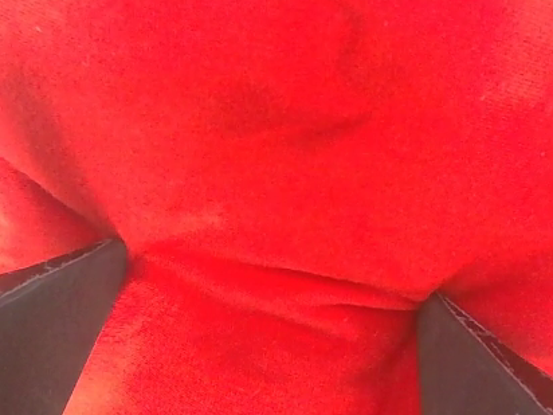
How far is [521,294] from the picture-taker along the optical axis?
0.434 feet

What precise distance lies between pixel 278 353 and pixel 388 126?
71mm

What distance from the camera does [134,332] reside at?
0.15 meters

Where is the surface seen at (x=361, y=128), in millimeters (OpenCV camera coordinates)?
(20, -18, 120)

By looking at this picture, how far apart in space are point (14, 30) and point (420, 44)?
89 mm

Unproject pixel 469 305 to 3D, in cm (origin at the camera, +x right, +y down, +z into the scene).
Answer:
(5.1, 2.6, 13.7)

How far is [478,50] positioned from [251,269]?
0.08 metres

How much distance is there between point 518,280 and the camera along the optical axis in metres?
0.13

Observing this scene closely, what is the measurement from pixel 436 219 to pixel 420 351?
4.1 cm

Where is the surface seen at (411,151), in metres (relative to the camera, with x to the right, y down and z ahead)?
(0.031, -0.013, 0.119)

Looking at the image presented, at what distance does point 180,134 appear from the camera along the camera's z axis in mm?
124

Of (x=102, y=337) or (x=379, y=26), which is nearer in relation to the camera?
(x=379, y=26)

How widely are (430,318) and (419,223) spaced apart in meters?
0.03

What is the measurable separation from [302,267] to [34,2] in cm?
8.6

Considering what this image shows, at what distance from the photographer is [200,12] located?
0.11 meters

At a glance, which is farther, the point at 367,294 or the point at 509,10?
the point at 367,294

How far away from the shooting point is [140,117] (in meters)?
0.12

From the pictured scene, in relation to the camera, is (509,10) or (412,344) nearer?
(509,10)

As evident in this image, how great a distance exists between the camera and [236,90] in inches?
4.60

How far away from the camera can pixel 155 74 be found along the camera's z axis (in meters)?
0.12

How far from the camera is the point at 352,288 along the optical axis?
0.14 meters
